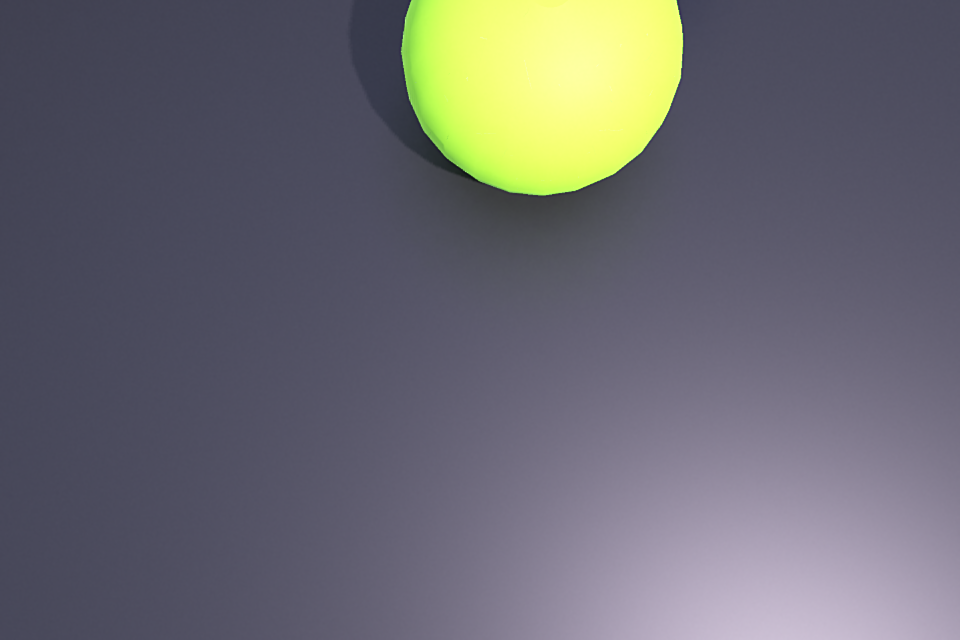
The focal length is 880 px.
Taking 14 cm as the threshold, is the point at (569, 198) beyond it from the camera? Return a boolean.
true

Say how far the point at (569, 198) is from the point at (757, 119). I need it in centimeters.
~7.0 cm

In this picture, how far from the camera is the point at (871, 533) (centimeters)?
~27.3 cm

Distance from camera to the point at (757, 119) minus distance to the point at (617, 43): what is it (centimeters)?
~7.1 cm

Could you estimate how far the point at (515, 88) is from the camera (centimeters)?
~22.6 cm

